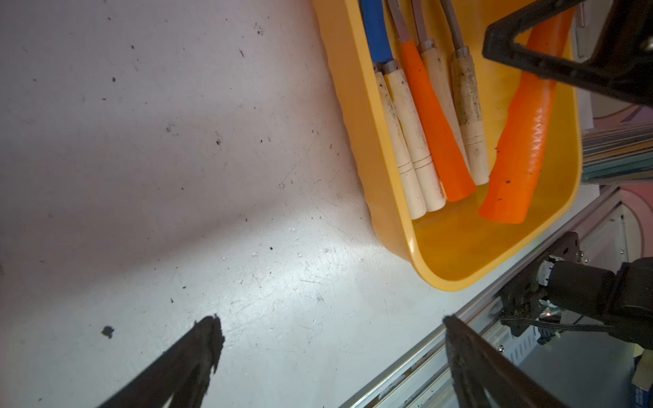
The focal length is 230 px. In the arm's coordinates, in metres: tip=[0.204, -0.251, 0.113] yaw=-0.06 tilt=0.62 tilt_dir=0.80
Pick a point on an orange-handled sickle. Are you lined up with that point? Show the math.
Orange-handled sickle: pixel (522, 141)
Going straight down, the gripper lands at: (275, 266)
Offset right in the picture ~ 0.150 m
Offset up in the picture ~ 0.086 m
Picture right, in the arm's axes = (cos(yaw), sin(yaw)) = (cos(-0.06), sin(-0.06)) = (0.998, -0.060)
Picture up, in the arm's axes = (-sin(yaw), cos(yaw)) = (0.060, 0.998)
Move = offset right * picture right + offset up * picture up = 0.150 * (0.998, -0.060) + 0.086 * (0.060, 0.998) = (0.155, 0.077) m
New position = tip + move = (0.204, -0.251) + (0.155, 0.077) = (0.359, -0.174) m
Distance to move = sqrt(0.155**2 + 0.077**2) = 0.173 m
Lined up (within 0.02 m)? 0.173 >= 0.02, so no
